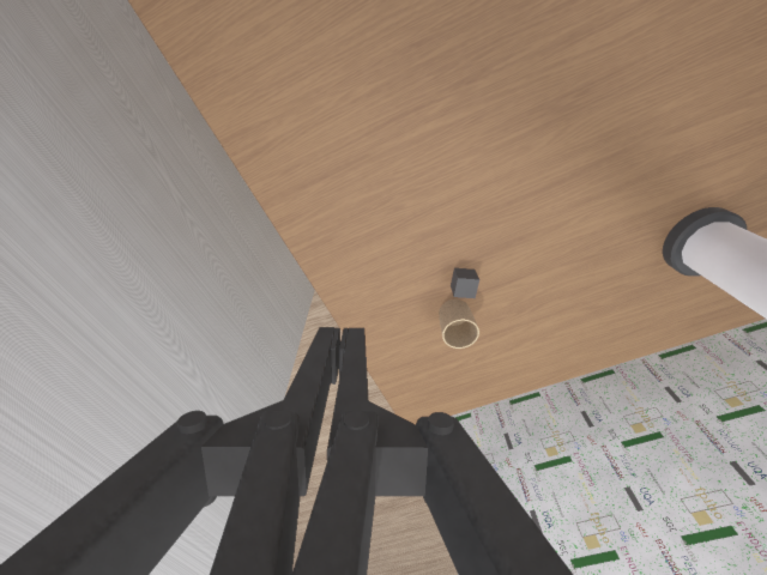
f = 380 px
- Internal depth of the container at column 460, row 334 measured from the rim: 47mm
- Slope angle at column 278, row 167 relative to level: 0°
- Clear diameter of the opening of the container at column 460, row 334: 45mm
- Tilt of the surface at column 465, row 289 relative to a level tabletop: 0°
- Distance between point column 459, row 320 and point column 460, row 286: 44mm
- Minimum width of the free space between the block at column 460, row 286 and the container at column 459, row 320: 19mm
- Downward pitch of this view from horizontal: 59°
